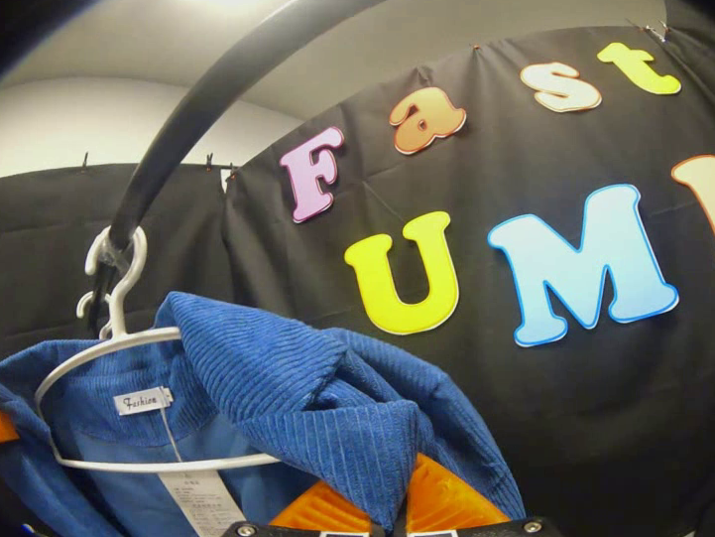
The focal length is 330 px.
Query: depth check: point (567, 213) beyond point (163, 380)? True or false?
Result: True.
Query: Can you tell how much farther the camera is from point (587, 443) than from the white label @ (143, 400) (centimetres)?
Result: Point (587, 443) is farther by 30.6 cm.
Query: Quick one: point (597, 384) nearer the lens than point (310, 217)? True or false?
Result: True.
Query: Can you tell how far point (386, 245) is from the camera (centimetres)?
Result: Estimated at 91.2 cm.
Query: Q: distance between point (546, 104) and the white label @ (143, 400) (centimetres)?
Result: The distance is about 101.5 cm.
Query: I want to know how far point (546, 104) is from the camera. Answer in centimetres.
Result: About 64.6 cm from the camera.
